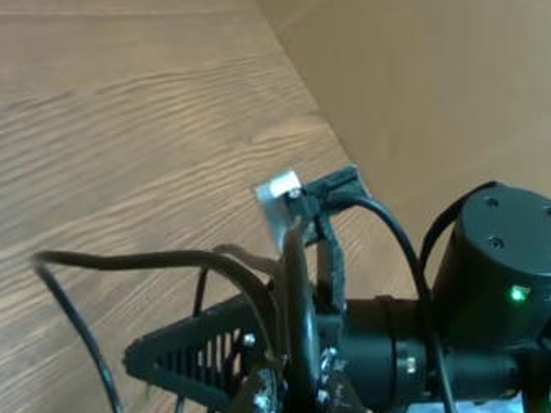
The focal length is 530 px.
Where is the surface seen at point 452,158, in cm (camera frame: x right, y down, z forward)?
(30.5, -8.2, 89.0)

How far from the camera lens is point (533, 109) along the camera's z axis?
807 mm

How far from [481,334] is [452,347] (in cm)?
2.0

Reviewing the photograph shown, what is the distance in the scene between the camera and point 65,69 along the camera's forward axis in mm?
563

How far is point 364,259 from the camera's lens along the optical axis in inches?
33.80

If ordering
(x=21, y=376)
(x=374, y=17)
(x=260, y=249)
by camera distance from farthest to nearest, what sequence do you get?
(x=374, y=17)
(x=260, y=249)
(x=21, y=376)

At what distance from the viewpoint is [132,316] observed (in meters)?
0.495

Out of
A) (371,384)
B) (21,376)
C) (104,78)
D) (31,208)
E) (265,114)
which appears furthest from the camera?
(265,114)

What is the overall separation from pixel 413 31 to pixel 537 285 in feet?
2.354

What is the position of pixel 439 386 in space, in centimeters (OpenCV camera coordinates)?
(8.4, 9.1, 26.4)

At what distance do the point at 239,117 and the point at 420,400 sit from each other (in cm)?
55.9

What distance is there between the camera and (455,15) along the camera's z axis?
816 mm

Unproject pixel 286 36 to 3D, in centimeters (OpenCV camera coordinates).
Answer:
(2.2, -30.8, 95.9)

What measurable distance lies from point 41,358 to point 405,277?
2.186ft

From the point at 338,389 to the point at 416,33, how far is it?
0.860 meters

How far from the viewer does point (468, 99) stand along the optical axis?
0.847 m

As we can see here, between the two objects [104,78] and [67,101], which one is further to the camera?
[104,78]

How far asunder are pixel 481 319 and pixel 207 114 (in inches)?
20.94

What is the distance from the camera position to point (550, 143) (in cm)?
81.4

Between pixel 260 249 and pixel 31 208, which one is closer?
pixel 31 208

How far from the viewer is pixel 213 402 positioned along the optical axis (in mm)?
256

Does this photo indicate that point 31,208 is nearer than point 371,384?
No

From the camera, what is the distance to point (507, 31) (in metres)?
0.788
